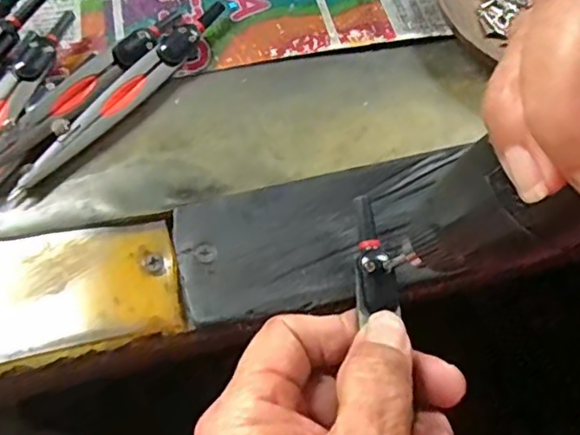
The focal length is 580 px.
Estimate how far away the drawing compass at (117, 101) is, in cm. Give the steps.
Opposite edges: (11, 200), (224, 4)
True span ≈ 13.2 cm
Span in the image = sqrt((224 - 11)^2 + (200 - 4)^2) = 289 px
Depth = focal length * true span / span in the image = 580 * 13.2 / 289 = 26.5 cm
